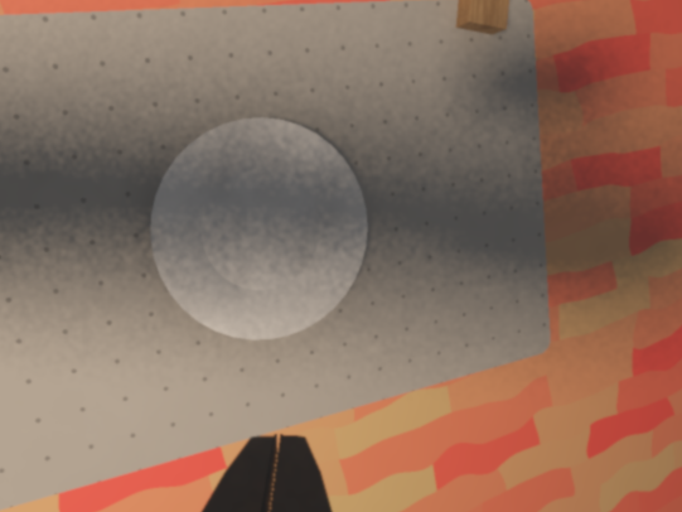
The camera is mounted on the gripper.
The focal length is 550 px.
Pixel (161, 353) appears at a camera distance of 14.5 inches.
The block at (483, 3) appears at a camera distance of 16.2 inches.
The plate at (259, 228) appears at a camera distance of 15.0 inches.
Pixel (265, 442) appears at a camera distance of 4.8 inches.
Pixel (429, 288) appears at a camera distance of 17.4 inches.
